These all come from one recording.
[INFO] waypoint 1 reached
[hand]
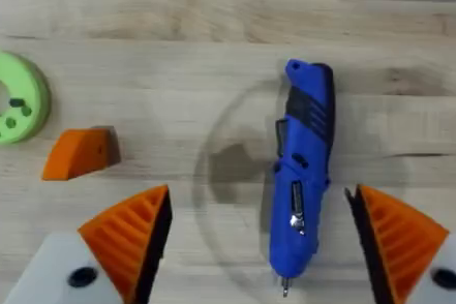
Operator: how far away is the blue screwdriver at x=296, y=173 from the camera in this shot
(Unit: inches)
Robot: about 13.5 in
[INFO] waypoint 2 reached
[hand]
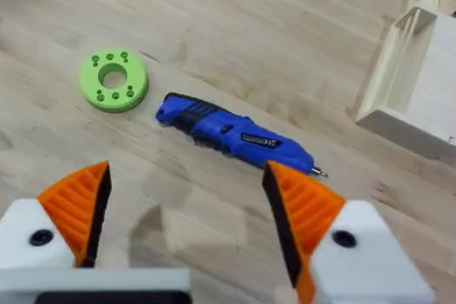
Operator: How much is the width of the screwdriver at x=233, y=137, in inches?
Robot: about 2.0 in
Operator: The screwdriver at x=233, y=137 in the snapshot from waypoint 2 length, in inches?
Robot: about 8.0 in
